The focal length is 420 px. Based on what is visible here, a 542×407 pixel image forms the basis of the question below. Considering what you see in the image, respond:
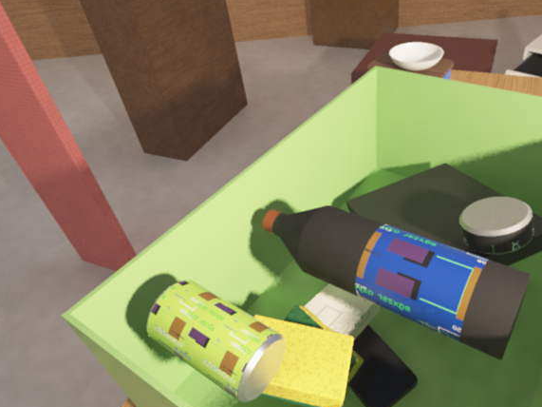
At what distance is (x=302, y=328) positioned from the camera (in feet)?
1.500

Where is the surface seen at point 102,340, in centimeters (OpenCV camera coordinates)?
(-14.1, 11.7, 38.1)

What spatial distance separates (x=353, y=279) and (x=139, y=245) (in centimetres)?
155.0

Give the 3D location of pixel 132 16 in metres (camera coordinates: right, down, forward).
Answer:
(-0.564, -0.773, 1.846)

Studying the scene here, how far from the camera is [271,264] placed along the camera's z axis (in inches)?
25.82

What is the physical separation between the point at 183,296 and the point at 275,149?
242 mm

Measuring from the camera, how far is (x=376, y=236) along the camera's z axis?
439mm

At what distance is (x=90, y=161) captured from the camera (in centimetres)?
244.4

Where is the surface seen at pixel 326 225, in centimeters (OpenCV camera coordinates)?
(6.3, 2.5, 47.0)

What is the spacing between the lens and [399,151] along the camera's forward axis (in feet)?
2.620

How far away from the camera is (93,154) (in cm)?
249.6

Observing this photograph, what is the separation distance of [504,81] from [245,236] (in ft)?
2.981

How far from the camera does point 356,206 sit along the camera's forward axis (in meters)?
0.682

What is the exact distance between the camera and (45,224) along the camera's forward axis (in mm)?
2067

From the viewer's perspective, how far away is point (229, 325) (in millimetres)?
384
